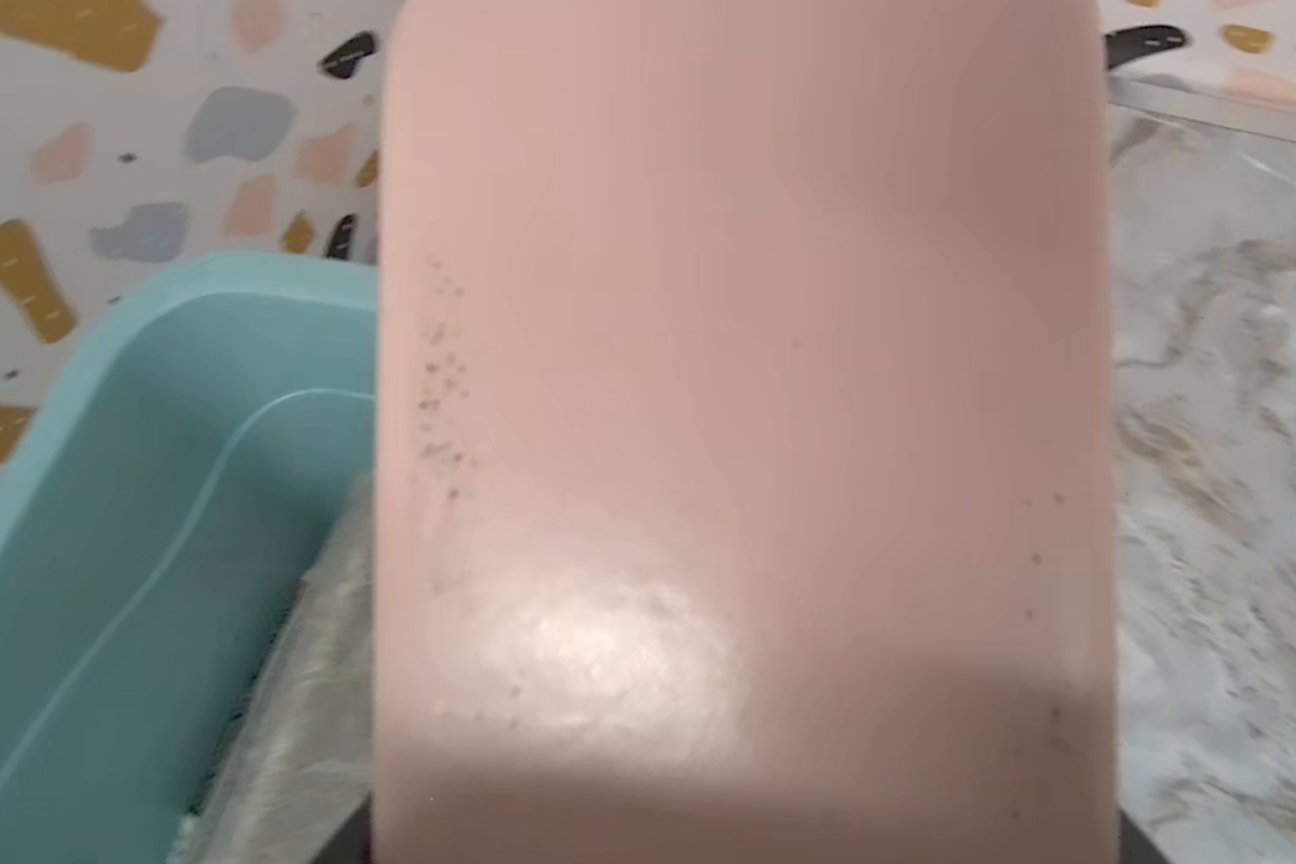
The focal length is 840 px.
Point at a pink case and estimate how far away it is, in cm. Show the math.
Position in the image: (742, 352)
Opposite edges: (378, 472), (1111, 472)
Span in pixels = 1111 - 378 = 733 px
Real span ≈ 6.4 cm
Depth = focal length * real span / span in pixels = 840 * 6.4 / 733 = 7.3 cm
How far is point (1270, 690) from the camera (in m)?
0.327
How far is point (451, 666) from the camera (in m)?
0.074
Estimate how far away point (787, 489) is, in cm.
7.1
